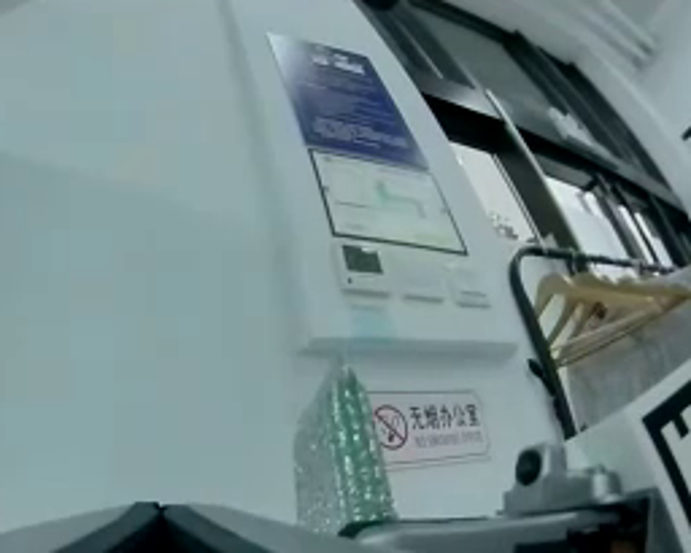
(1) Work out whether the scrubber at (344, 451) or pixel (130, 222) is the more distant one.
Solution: Pixel (130, 222)
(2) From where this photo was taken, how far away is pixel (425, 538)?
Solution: 12.1 cm
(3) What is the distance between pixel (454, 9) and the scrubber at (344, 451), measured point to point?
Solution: 433.3 cm
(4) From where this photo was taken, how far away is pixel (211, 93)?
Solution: 80.4 cm
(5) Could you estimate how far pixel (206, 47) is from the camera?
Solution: 90.0 cm
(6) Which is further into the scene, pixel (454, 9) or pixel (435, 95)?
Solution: Pixel (454, 9)
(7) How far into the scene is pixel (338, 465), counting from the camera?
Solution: 14.1 cm
